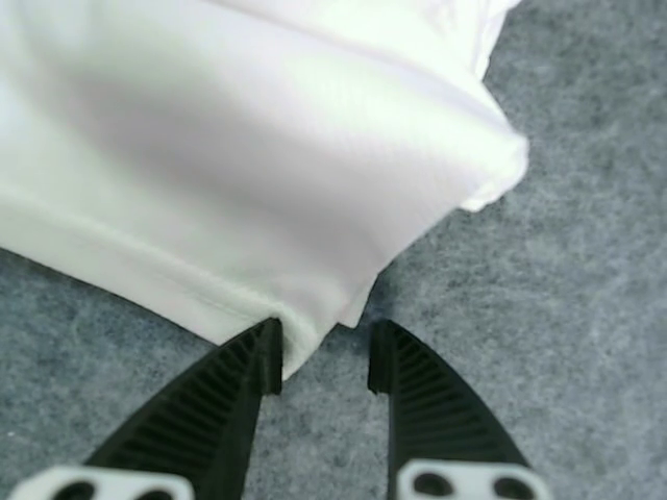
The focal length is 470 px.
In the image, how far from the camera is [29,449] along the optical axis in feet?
0.419

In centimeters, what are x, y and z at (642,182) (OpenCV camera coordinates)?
(7.7, -1.5, 11.5)

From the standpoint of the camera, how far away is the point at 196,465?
81 mm

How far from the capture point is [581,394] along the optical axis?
0.397 ft

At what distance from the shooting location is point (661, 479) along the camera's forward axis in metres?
0.122

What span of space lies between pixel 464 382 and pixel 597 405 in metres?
0.049

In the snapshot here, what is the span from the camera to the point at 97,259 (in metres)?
0.123

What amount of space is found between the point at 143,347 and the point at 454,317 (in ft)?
0.265

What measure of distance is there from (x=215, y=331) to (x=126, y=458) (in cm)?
4.3

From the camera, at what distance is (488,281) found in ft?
0.390

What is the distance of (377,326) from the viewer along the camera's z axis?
0.120m

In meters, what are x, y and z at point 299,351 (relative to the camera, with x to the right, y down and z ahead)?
(-0.007, 0.027, 0.121)

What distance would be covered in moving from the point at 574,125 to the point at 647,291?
4.5 centimetres

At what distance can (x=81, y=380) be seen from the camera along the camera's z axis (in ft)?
0.412
